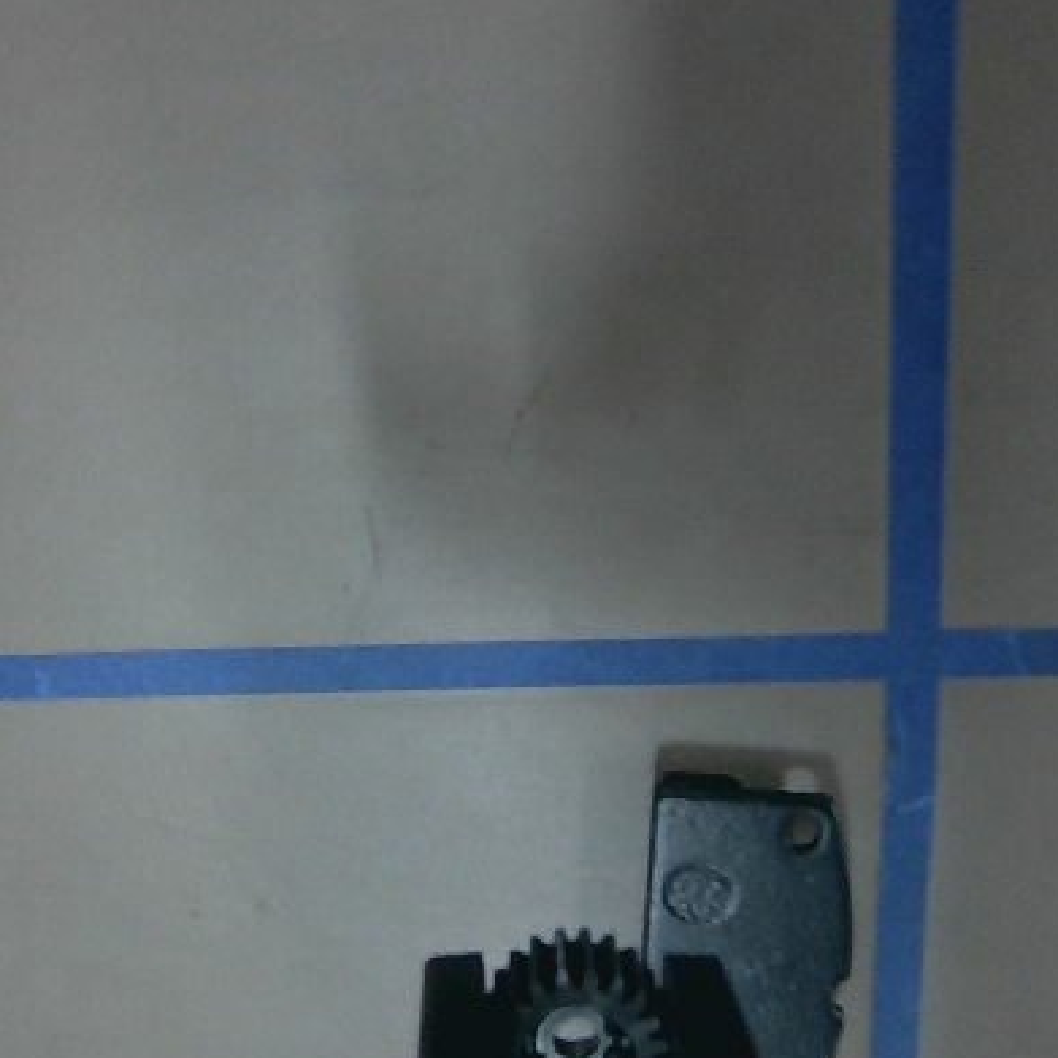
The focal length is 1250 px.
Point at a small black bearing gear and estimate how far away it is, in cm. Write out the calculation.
Pixel: (585, 991)
Edges: (511, 1033), (662, 1029)
Span in pixels = √((662 − 511)² + (1033 − 1029)²) = 151 px
Real span ≈ 1.7 cm
Distance = focal length × real span / span in pixels = 1250 × 1.7 / 151 = 14.1 cm
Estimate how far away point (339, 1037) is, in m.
0.28
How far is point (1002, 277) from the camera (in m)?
0.21
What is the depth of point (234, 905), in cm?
26.7
